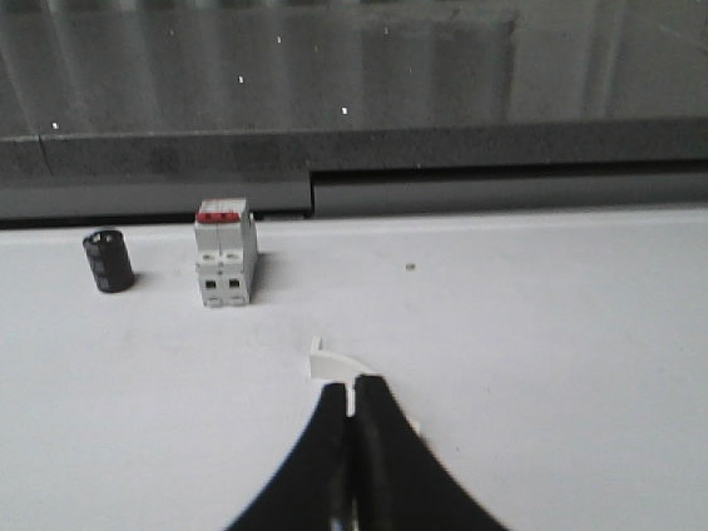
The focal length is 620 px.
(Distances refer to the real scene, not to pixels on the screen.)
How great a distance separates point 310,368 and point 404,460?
342 mm

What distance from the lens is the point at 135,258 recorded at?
0.54 m

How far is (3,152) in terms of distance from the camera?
53.3cm

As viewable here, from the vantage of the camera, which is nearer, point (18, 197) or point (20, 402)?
point (20, 402)

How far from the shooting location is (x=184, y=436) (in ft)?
1.23

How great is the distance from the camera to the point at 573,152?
21.44 inches

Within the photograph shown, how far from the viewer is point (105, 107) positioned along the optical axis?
588 mm

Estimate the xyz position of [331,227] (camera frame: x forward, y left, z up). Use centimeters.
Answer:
(57.8, 2.1, 3.6)

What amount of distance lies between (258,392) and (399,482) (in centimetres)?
33.8

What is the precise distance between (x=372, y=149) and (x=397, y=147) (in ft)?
0.07

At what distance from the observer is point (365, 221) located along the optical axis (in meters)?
0.59

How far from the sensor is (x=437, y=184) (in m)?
0.58

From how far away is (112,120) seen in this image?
0.56m

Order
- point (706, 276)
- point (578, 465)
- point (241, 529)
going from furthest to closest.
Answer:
1. point (706, 276)
2. point (578, 465)
3. point (241, 529)

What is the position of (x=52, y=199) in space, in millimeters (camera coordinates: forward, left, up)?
(578, 283, 62)

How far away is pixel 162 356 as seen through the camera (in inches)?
17.14

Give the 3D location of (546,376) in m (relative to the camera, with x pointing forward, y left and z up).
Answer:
(0.410, -0.127, -0.073)

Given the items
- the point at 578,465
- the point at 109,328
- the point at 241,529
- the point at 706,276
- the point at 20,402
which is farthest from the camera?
the point at 706,276

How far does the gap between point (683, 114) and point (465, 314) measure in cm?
26.7

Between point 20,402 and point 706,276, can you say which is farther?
point 706,276

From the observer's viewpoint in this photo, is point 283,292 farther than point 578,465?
Yes

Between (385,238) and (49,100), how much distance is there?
359mm

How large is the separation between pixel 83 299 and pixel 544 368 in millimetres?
355
